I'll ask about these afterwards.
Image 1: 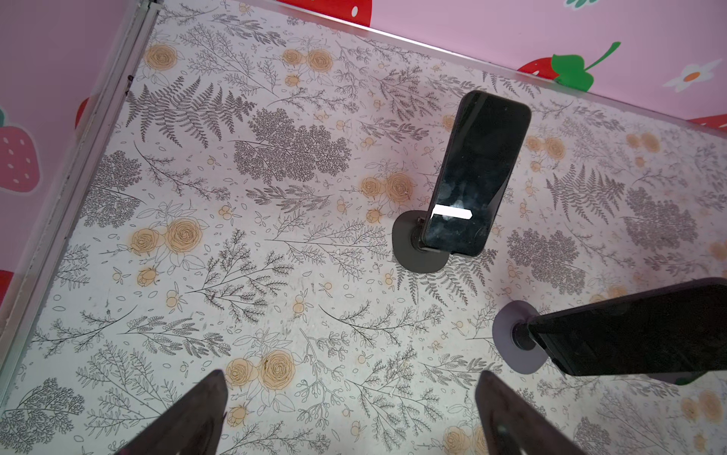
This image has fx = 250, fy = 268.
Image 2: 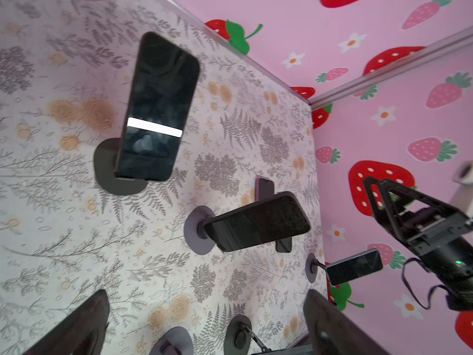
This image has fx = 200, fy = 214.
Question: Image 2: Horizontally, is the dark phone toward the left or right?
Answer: Right

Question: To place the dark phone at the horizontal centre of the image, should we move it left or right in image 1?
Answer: Left

